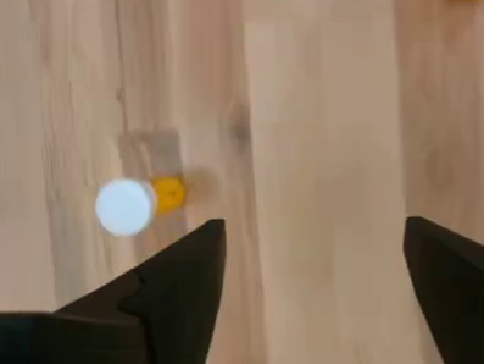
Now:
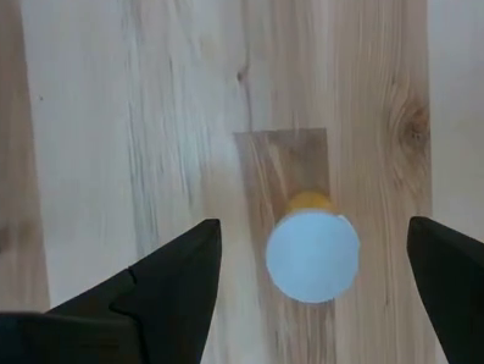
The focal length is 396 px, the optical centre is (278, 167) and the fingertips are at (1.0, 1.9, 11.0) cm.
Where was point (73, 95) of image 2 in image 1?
[2, 111]
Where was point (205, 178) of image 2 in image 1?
[95, 168]
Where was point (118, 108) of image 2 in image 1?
[35, 119]
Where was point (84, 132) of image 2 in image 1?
[11, 137]
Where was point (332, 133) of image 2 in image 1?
[183, 134]
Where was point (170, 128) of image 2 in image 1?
[70, 133]
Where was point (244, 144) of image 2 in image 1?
[122, 143]
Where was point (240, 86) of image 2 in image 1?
[119, 103]
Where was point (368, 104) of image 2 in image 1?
[208, 115]
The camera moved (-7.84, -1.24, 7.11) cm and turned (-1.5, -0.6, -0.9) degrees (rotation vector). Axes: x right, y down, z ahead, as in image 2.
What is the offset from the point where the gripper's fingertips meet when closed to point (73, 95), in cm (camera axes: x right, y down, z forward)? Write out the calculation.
Same point in image 1: (2, 111)
Lens distortion: small
Corrected for the turn = (2, 111) rotated by (1.5, 0.6, 0.9) degrees = (8, 97)
Disparity in x = 8 - 73 = -65 px
Pixels from centre = 8 - 278 = -270 px
Depth = (focal length × move right - pixels from centre × move ahead) / disparity = (396 × (-7.84) - (-270) × 7.11) / (-65) = (-3104.64 - (-1919.7)) / (-65) = -1184.94 / (-65) = 18.2 cm
Right of the camera = (x - centre x) × depth / focal length = (73 - 278) × 18.2 / 396 = -9.4 cm
Down from the camera = (y - centre y) × depth / focal length = (95 - 167) × 18.2 / 396 = -3.3 cm
From the fingertips = (right, down, depth) - fingertips = (-9.4, -3.3, 18.2) - (1.0, 1.9, 11.0) = (-10.4, -5.2, 7.2) cm
Between the fingers? no
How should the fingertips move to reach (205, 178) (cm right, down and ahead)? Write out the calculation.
Same point in image 1: (95, 168)
Lens distortion: small
Corrected for the turn = (95, 168) rotated by (1.5, 0.6, 0.9) degrees = (100, 155)
Disparity in x = 100 - 205 = -105 px
Pixels from centre = 100 - 278 = -178 px
Depth = (focal length × move right - pixels from centre × move ahead) / disparity = (396 × (-7.84) - (-178) × 7.11) / (-105) = (-3104.64 - (-1265.58)) / (-105) = -1839.06 / (-105) = 17.5 cm
Right of the camera = (x - centre x) × depth / focal length = (205 - 278) × 17.5 / 396 = -3.2 cm
Down from the camera = (y - centre y) × depth / focal length = (178 - 167) × 17.5 / 396 = 0.5 cm
From the fingertips = (right, down, depth) - fingertips = (-3.2, 0.5, 17.5) - (1.0, 1.9, 11.0) = (-4.2, -1.4, 6.5) cm
Between the fingers? no
